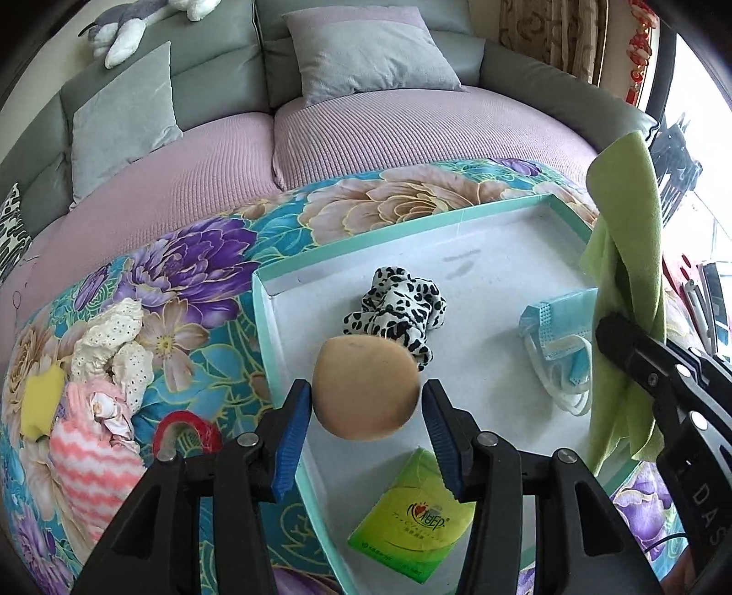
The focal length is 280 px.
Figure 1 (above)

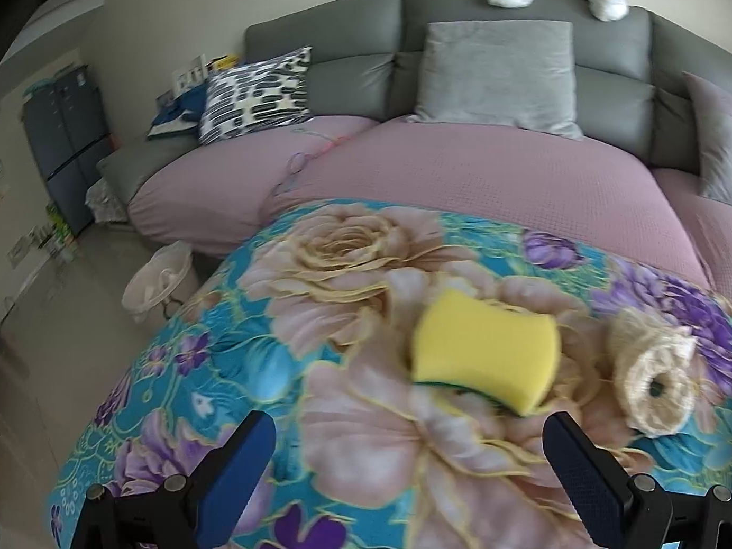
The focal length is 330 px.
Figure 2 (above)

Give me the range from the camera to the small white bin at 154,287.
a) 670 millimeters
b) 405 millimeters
a
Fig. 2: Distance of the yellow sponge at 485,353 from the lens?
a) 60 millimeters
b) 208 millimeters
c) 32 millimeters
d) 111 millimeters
b
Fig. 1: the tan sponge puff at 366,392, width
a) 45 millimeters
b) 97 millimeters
a
